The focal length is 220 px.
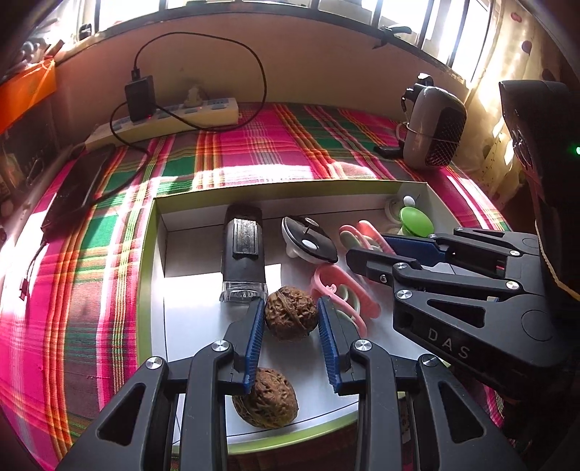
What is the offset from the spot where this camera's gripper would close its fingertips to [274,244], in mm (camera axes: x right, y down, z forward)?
(-11, -36, 29)

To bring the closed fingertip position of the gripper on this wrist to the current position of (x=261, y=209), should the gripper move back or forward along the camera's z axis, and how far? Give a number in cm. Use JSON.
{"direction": "forward", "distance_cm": 2.8}

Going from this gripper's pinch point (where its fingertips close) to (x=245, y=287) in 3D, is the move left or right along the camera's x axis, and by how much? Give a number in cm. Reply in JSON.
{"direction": "left", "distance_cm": 2.3}

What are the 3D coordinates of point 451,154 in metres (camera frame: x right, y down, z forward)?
(0.255, -0.146, 0.264)

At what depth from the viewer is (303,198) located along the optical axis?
0.545 feet

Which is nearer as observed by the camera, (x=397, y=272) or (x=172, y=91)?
(x=397, y=272)

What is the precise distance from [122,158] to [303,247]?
27.3cm

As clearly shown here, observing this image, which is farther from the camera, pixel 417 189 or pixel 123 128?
pixel 123 128

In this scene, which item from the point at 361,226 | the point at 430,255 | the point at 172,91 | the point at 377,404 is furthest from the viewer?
the point at 172,91

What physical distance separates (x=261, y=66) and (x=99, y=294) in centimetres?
38.5

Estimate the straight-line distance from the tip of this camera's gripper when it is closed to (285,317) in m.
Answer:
0.023

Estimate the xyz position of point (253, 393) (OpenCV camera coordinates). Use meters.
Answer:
(-0.015, 0.061, 0.078)

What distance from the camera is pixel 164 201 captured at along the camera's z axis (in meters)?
0.131

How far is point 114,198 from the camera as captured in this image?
172 millimetres

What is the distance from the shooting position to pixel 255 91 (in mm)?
354

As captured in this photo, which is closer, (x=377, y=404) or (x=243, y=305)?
(x=377, y=404)

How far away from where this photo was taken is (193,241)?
15.1 cm

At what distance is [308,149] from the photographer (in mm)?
263

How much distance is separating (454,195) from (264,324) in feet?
1.077

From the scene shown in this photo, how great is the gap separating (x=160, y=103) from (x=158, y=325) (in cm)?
41.0

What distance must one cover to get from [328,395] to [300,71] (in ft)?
1.593

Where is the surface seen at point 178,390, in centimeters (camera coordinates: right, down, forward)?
(-4.1, 5.3, 6.2)

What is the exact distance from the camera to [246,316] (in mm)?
99

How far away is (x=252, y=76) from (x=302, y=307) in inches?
16.45

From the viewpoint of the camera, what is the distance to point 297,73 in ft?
1.121

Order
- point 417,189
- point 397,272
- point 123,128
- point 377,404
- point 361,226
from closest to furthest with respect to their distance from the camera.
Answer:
point 377,404 < point 397,272 < point 361,226 < point 417,189 < point 123,128

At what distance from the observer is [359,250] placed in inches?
5.51
